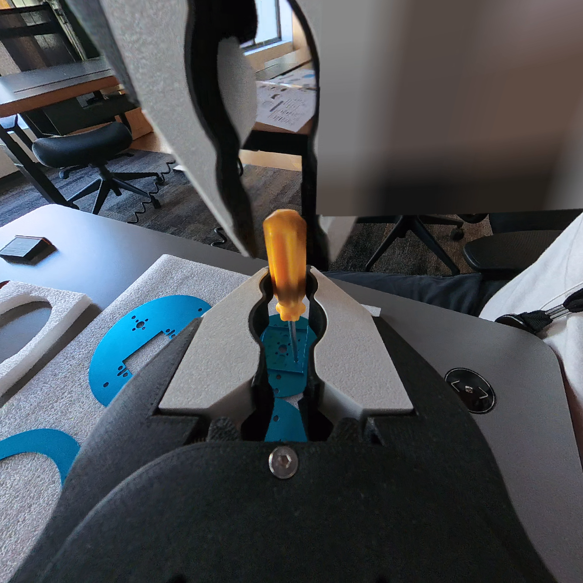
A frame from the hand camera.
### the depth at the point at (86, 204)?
189.3 centimeters.

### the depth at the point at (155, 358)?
7.8 centimeters.

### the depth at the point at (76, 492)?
4.9 centimeters.

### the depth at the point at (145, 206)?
182.5 centimeters.

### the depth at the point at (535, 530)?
14.0 centimeters.

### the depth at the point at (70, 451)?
18.0 centimeters.

